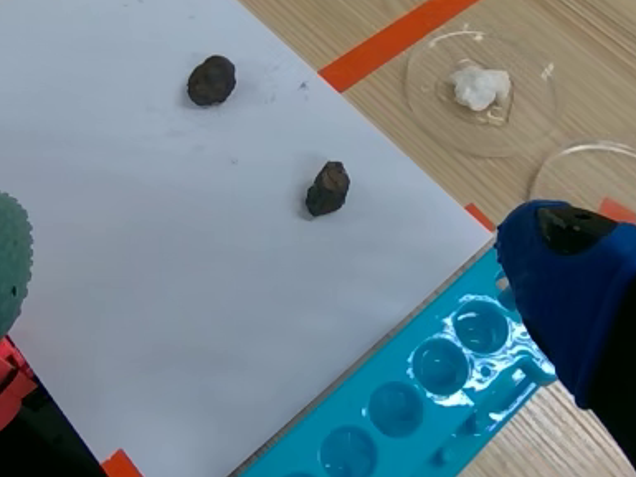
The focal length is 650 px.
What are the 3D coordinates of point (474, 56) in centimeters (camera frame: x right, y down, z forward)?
(9.4, -10.9, 38.3)

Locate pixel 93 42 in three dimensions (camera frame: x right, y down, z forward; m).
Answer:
(-0.129, -0.113, 0.368)

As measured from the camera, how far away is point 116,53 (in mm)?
365

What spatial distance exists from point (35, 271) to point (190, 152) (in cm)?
9.6

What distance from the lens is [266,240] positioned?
1.061 feet

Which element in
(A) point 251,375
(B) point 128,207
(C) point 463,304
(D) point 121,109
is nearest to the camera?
(C) point 463,304

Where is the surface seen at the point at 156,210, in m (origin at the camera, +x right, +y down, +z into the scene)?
(-0.081, -0.014, 0.326)

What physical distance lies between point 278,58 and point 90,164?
0.400 ft

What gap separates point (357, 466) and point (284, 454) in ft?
0.080

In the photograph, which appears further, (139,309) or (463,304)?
(139,309)

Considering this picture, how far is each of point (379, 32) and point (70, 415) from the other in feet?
0.881

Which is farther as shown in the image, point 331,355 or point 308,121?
point 308,121

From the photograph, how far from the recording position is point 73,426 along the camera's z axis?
0.931 feet

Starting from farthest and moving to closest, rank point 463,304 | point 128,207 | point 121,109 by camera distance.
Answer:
point 121,109, point 128,207, point 463,304

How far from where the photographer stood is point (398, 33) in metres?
0.387

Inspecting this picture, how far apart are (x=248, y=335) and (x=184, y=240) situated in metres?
0.058

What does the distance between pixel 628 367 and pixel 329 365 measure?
8.50 inches

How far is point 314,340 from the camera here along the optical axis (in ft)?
0.996

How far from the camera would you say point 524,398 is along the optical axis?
28.8 centimetres

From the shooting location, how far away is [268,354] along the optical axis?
300 mm

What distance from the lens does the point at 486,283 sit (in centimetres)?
24.2

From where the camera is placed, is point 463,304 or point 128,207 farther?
point 128,207

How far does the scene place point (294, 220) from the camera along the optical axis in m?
0.329
